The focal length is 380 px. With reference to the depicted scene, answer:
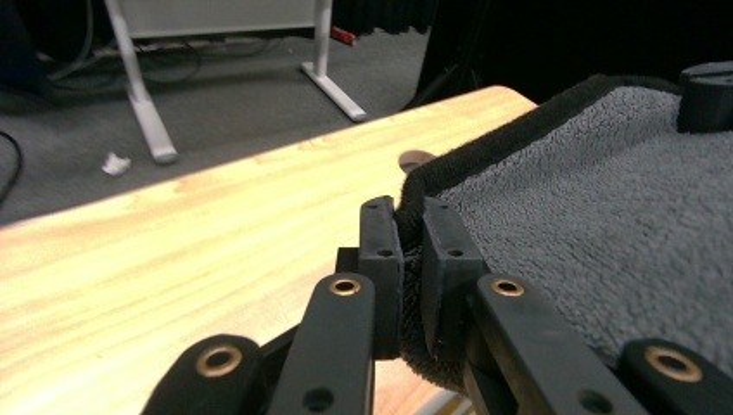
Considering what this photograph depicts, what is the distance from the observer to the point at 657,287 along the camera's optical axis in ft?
0.274

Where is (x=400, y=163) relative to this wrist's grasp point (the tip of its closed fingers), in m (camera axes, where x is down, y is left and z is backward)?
(-0.048, -0.024, -0.274)

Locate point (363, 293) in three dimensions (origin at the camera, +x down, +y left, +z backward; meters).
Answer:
(0.016, 0.001, -0.069)

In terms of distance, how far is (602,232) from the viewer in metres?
0.102

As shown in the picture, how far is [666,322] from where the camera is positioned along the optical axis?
76mm

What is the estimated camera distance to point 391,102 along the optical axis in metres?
1.710

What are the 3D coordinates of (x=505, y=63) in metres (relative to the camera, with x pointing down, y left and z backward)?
(-0.504, -0.482, -1.300)

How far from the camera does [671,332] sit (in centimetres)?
7.4

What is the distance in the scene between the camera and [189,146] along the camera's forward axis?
4.191 ft

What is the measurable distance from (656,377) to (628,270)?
4.7 cm

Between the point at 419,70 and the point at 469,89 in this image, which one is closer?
the point at 469,89

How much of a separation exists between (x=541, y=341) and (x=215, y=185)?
31.3 centimetres

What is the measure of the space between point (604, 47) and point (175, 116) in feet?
4.613

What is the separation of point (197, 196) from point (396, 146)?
8.04 inches

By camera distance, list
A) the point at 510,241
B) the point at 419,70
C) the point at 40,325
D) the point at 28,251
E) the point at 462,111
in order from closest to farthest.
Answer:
1. the point at 510,241
2. the point at 40,325
3. the point at 28,251
4. the point at 462,111
5. the point at 419,70

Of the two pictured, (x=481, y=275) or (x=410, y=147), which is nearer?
(x=481, y=275)

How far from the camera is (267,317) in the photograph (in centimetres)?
25.0

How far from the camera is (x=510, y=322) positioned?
0.197 ft

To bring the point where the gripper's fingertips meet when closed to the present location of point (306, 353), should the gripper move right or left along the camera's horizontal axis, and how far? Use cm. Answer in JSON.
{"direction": "left", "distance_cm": 1.9}

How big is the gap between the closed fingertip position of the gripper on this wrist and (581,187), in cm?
6.5

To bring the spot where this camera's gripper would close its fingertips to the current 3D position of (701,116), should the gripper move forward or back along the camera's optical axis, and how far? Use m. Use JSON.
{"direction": "forward", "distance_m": 0.034}

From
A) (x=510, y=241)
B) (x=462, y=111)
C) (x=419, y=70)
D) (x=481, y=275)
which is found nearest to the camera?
(x=481, y=275)

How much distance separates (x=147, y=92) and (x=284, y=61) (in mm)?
624

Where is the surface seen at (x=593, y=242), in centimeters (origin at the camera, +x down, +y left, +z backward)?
(0.9, -6.0, -10.0)

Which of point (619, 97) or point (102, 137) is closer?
point (619, 97)

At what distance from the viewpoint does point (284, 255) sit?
28.7cm

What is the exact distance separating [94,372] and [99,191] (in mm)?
1083
